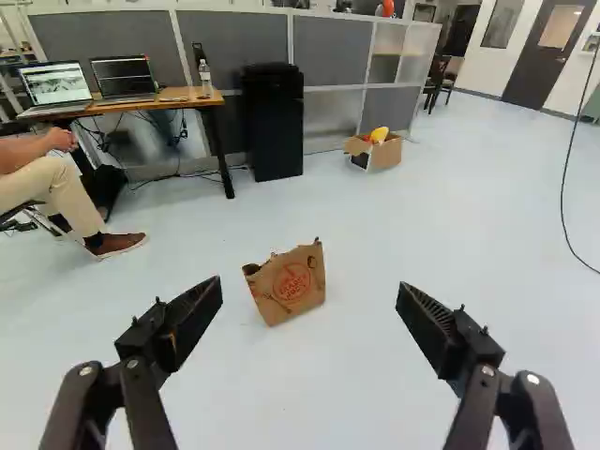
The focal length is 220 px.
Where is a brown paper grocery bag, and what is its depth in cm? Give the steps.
Position in the image: (286, 286)
Endpoints: (253, 297), (323, 268)
Apparent size = sqrt((323 - 253)^2 + (297 - 268)^2) = 76 px
True size ≈ 31.4 cm
Distance from the camera = focal length * true size / apparent size = 220 * 31.4 / 76 = 90.9 cm
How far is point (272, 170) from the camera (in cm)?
190.9
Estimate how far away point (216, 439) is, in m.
0.68
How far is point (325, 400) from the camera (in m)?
0.78
